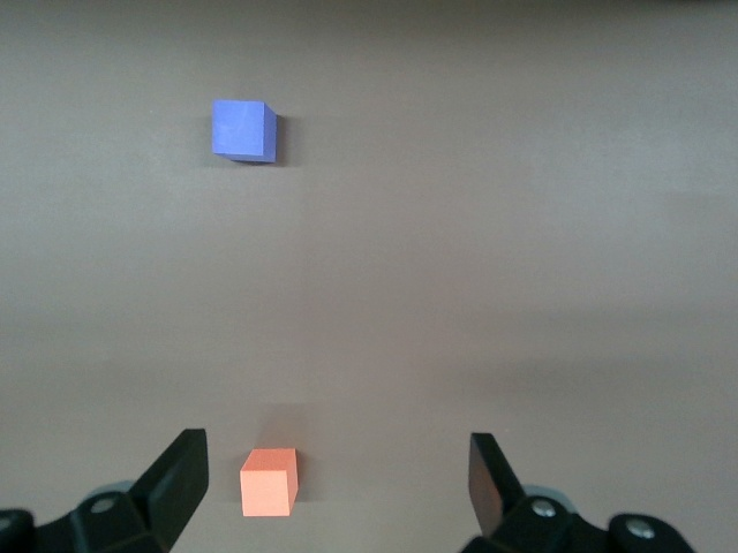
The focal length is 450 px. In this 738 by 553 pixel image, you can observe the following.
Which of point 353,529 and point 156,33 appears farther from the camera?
point 353,529

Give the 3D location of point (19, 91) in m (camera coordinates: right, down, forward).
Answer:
(-0.447, -0.237, 0.560)

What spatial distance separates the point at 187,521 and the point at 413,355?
47.9 centimetres

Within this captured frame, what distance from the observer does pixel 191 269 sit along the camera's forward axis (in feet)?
1.928

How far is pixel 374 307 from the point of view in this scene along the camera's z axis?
0.591 meters

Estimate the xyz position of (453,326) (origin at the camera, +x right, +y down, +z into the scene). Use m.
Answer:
(0.109, 0.064, 0.594)

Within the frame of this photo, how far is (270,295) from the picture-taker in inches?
23.27

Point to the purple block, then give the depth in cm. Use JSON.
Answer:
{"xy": [243, 129], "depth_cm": 50.8}

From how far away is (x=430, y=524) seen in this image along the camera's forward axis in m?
0.631

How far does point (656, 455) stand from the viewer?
2.013 ft

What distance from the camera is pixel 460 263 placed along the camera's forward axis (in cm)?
58.3

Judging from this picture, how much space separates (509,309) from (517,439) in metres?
0.184

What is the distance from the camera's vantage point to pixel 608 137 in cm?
56.0

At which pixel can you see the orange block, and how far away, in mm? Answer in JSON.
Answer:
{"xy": [268, 482], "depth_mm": 564}

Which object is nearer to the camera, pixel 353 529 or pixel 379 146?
pixel 379 146

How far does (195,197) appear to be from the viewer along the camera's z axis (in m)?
0.576

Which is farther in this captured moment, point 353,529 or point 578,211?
point 353,529

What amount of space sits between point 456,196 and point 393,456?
1.197ft

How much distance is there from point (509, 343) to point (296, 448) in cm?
32.5
